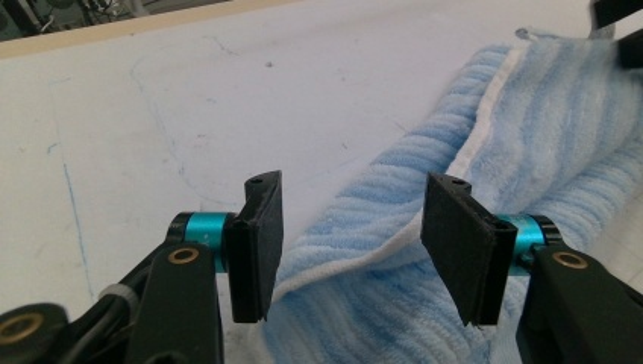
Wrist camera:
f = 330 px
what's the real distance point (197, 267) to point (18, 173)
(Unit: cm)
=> approximately 17.7 centimetres
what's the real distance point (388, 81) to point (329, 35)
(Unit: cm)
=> approximately 8.0 centimetres
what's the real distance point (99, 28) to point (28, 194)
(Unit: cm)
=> approximately 18.2 centimetres
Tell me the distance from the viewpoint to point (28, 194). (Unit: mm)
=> approximately 166 millimetres
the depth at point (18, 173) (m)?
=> approximately 0.174 metres
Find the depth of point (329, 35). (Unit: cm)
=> approximately 29.0 centimetres
